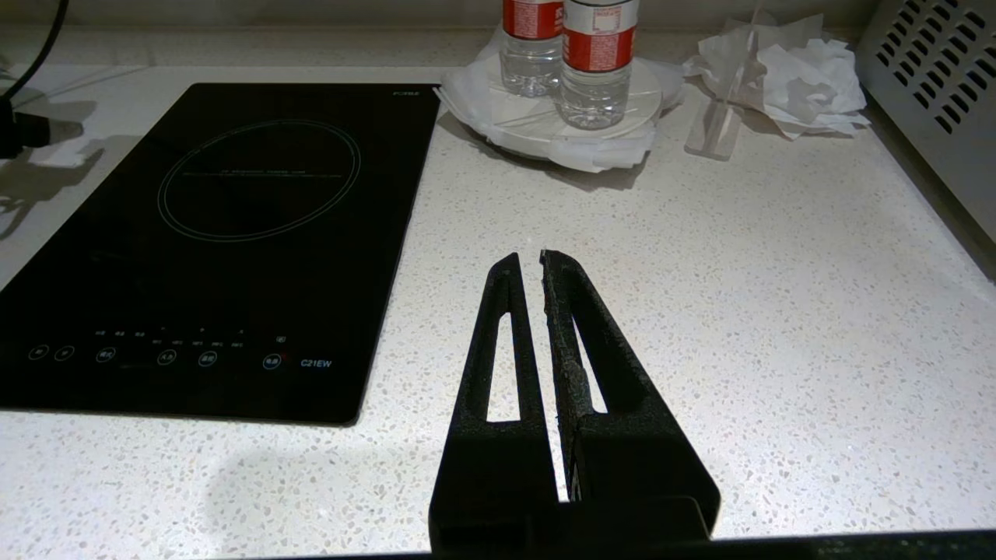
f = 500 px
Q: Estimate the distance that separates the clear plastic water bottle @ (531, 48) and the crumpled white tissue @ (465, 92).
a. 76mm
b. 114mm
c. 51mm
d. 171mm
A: a.
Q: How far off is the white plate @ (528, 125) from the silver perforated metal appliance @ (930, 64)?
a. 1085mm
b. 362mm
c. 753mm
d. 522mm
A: b.
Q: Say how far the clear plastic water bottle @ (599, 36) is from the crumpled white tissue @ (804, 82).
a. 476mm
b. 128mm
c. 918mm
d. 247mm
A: d.
